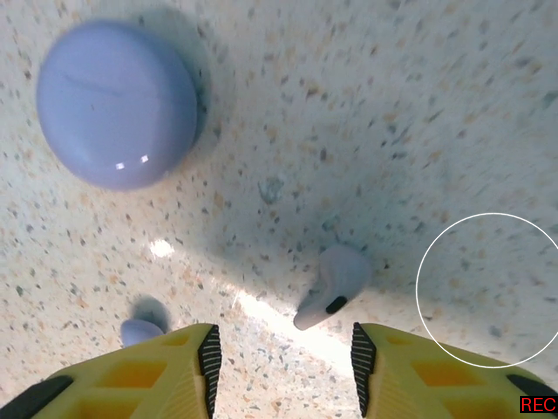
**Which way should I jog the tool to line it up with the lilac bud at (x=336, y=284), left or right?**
right

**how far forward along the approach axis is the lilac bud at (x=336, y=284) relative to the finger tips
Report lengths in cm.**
2 cm

